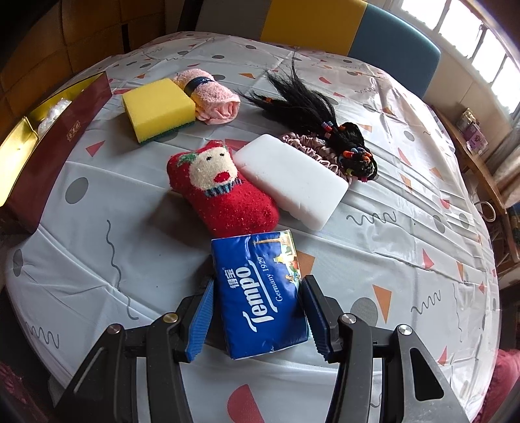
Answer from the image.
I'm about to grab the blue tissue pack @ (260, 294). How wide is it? 46 millimetres
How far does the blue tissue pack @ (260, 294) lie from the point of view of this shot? 107 millimetres
